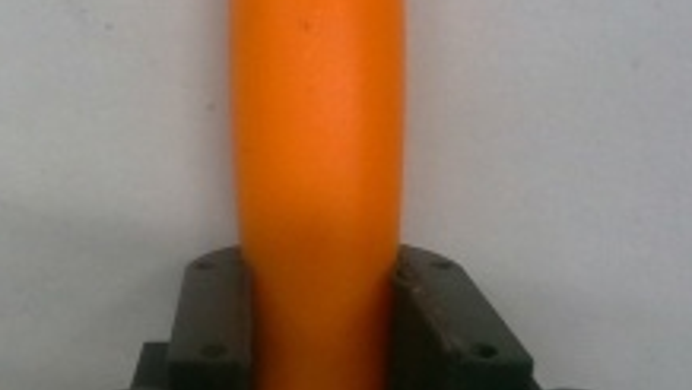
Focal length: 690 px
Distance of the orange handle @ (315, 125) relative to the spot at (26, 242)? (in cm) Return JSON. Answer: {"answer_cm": 5.3}
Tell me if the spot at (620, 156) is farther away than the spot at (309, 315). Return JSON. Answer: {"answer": true}
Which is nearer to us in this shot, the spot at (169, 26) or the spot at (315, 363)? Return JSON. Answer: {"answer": "spot at (315, 363)"}
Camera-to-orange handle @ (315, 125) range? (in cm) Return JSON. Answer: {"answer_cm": 8.5}
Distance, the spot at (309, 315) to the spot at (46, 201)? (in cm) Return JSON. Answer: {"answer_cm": 5.0}
